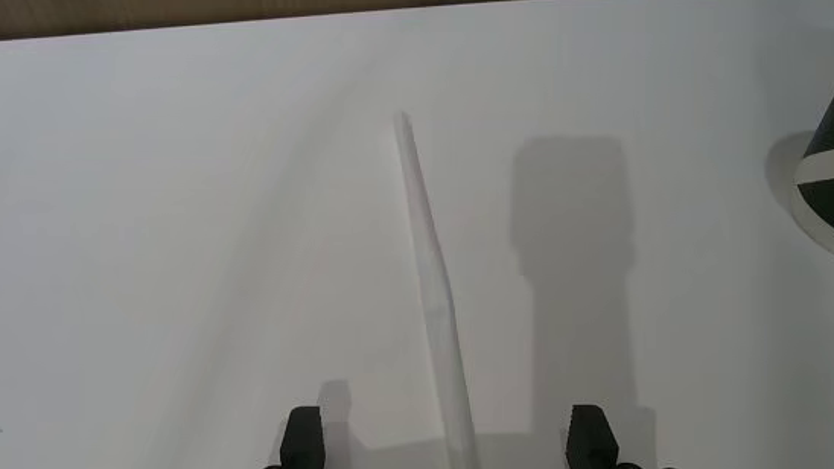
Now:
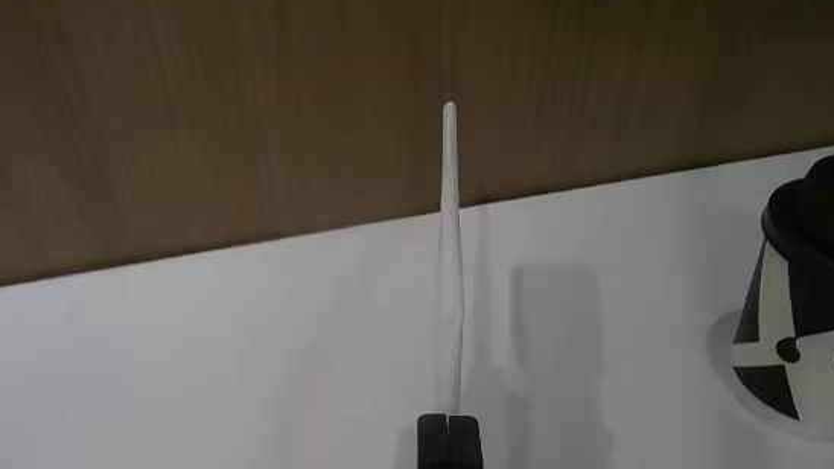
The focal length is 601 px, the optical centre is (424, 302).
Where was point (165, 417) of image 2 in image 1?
[134, 198]
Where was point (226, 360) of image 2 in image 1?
[207, 143]
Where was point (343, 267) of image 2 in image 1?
[348, 56]
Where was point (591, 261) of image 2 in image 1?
[638, 69]
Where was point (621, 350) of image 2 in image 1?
[666, 165]
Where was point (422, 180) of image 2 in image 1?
out of view
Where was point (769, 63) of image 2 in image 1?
out of view
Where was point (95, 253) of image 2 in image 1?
[57, 18]
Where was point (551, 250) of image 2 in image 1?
[593, 55]
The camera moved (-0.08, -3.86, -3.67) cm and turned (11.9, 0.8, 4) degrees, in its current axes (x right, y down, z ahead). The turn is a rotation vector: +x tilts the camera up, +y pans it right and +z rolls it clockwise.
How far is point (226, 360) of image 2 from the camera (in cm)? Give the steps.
Same point in image 1: (207, 143)
Lens distortion: small
With the camera's turn undone = (207, 143) rotated by (-11.9, -0.8, -4) degrees = (198, 286)
Shift in y = 286 - 360 = -74 px
Pixels from centre = 286 - 302 = -16 px
Depth = (focal length * move down - pixels from centre * move ahead) / shift = (601 * (-3.86) - (-16) * (-3.67)) / (-74) = (-2319.86 - 58.72) / (-74) = -2378.58 / (-74) = 32.1 cm
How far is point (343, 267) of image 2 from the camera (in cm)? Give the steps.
Same point in image 1: (348, 56)
Lens distortion: small
With the camera's turn undone = (348, 56) rotated by (-11.9, -0.8, -4) degrees = (332, 197)
Shift in y = 197 - 267 = -70 px
Pixels from centre = 197 - 302 = -105 px
Depth = (focal length * move down - pixels from centre * move ahead) / shift = (601 * (-3.86) - (-105) * (-3.67)) / (-70) = (-2319.86 - 385.35) / (-70) = -2705.21 / (-70) = 38.6 cm
